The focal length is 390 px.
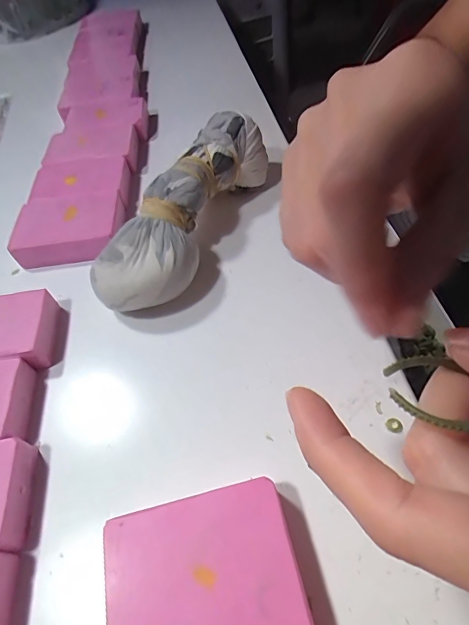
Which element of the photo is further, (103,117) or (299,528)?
(103,117)

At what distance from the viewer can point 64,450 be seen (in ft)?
0.63

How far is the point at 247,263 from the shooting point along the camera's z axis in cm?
24.9

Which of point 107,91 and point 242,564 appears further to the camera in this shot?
point 107,91

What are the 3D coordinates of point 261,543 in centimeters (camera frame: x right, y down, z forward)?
(1.0, 8.6, 14.6)

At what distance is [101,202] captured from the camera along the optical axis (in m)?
0.28

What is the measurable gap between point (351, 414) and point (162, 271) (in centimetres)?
12.1

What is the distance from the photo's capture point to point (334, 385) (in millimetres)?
198

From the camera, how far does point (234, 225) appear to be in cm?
27.3

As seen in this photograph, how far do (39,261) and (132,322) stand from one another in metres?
0.09

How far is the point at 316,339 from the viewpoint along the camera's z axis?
8.39 inches

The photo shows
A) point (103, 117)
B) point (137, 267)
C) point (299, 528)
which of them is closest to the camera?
point (299, 528)

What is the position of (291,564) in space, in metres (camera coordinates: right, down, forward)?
(0.021, 0.091, 0.142)

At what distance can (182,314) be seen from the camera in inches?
9.15

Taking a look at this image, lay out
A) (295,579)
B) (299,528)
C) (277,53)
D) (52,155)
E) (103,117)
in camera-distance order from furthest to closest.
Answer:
(277,53) > (103,117) > (52,155) > (299,528) > (295,579)

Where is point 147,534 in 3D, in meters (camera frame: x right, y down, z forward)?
(-0.033, 0.085, 0.150)

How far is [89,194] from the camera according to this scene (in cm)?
28.2

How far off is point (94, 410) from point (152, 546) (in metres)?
0.08

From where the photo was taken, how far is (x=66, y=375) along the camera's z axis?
0.714 ft

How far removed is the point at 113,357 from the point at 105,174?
149 mm

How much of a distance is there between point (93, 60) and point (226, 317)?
338mm

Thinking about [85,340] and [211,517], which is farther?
[85,340]

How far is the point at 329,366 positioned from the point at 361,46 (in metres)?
2.35
